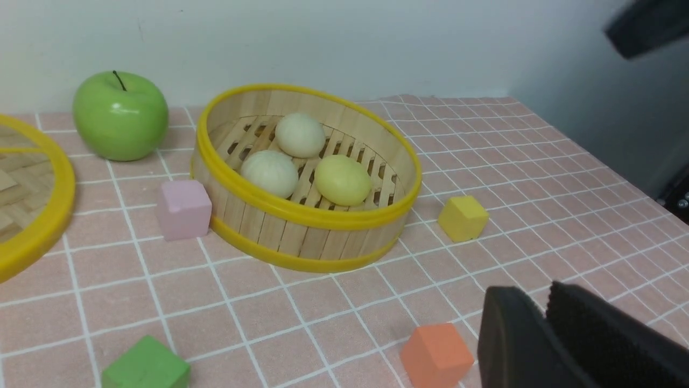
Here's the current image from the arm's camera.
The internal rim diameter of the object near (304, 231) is 214 millimetres.
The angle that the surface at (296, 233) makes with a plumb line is 2 degrees.
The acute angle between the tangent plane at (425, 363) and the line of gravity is 1 degree.
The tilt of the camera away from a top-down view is 55 degrees.
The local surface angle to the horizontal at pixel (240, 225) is 89 degrees.
